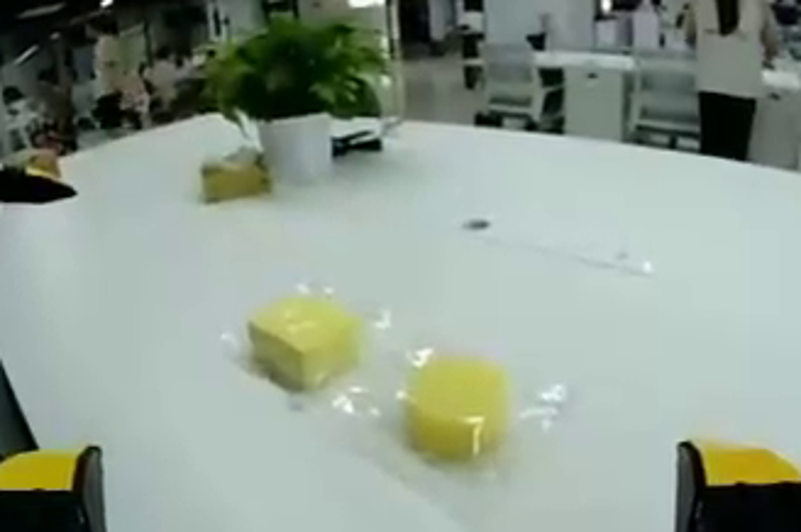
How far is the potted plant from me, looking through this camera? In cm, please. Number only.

90.1

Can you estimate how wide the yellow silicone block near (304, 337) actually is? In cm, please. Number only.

9.5

